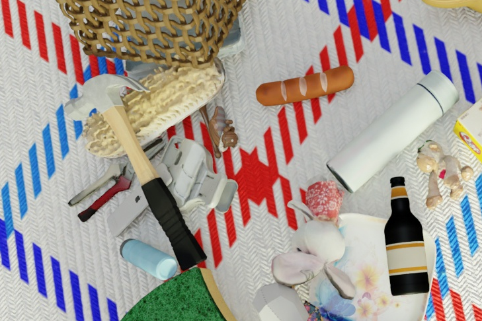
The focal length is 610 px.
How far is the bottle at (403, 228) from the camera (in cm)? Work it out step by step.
Opposite edges: (398, 176), (412, 294)
Real size across the view ≈ 18.3 cm
Apparent size = √((412 - 398)² + (294 - 176)²) = 119 px
Depth = focal length × real size / apparent size = 610 × 18.3 / 119 = 93.8 cm
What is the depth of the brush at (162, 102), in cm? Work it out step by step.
Opposite edges: (87, 150), (220, 60)
Real size across the view ≈ 26.0 cm
Apparent size = √((220 - 87)² + (150 - 60)²) = 161 px
Depth = focal length × real size / apparent size = 610 × 26.0 / 161 = 98.5 cm
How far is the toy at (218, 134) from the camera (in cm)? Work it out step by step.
Opposite edges: (203, 105), (221, 157)
Real size across the view ≈ 9.1 cm
Apparent size = √((221 - 203)² + (157 - 105)²) = 55 px
Depth = focal length × real size / apparent size = 610 × 9.1 / 55 = 100.9 cm
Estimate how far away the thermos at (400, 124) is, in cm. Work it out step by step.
Opposite edges: (337, 180), (451, 80)
Real size across the view ≈ 24.0 cm
Apparent size = √((451 - 337)² + (180 - 80)²) = 152 px
Depth = focal length × real size / apparent size = 610 × 24.0 / 152 = 96.3 cm
